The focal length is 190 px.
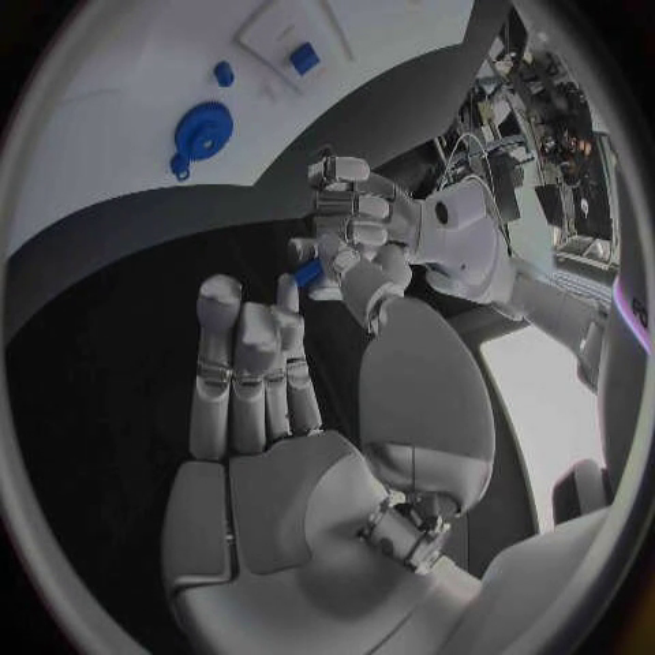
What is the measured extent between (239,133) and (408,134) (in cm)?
43.8

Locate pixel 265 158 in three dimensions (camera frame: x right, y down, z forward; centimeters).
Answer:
(-9.0, -21.3, 23.6)

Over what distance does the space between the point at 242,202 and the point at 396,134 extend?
1.275ft

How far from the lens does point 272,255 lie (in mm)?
996

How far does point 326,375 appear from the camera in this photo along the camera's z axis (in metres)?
1.331

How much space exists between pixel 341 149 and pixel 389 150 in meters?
0.210

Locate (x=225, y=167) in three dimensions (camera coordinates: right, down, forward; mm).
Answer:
(-134, -178, 198)

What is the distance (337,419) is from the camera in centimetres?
135.6

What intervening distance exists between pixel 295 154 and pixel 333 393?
1290mm

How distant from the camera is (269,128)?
0.582ft

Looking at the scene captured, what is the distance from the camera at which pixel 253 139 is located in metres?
0.180

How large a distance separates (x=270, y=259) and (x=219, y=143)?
885 mm

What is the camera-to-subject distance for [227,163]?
192 millimetres

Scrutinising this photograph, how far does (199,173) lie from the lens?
0.175m

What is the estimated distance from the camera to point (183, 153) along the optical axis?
118 mm

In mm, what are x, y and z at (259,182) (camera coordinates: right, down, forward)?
(-117, -219, 295)

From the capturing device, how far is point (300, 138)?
0.232m
